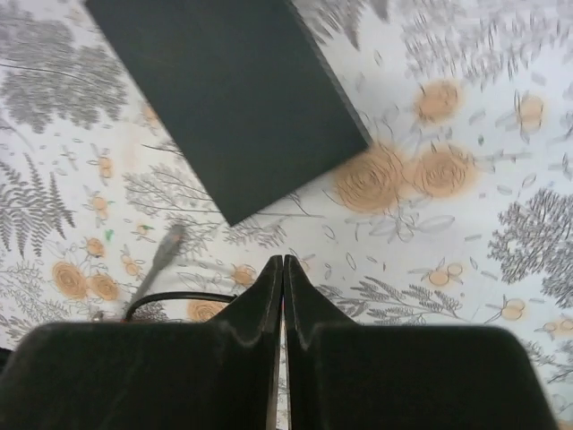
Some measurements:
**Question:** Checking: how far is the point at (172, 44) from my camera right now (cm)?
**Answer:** 19 centimetres.

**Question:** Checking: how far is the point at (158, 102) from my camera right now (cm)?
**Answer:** 21 centimetres.

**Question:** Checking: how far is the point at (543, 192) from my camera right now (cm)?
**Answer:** 19 centimetres.

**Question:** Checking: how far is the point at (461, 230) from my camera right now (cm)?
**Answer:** 21 centimetres.

